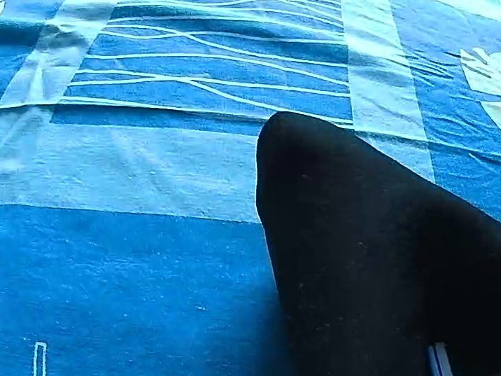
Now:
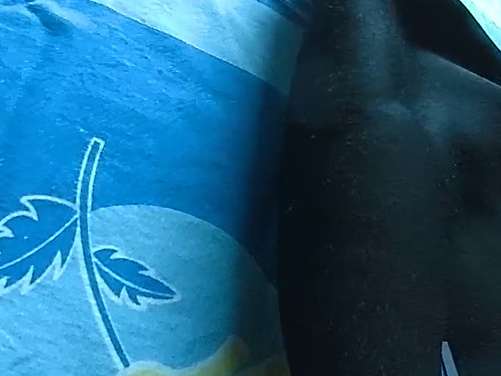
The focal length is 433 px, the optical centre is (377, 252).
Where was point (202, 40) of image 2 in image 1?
[115, 200]
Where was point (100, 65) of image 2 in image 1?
[27, 268]
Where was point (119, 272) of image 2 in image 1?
out of view
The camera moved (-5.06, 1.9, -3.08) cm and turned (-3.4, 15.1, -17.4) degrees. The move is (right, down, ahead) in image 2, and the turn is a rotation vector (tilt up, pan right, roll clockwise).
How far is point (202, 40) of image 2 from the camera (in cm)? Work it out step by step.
Match in image 1: (115, 200)
Lens distortion: too large to triangulate
Estimated depth ~ 13.5 cm
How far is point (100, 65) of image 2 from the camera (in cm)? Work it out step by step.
Match in image 1: (27, 268)
Lens distortion: too large to triangulate
Estimated depth ~ 10.6 cm
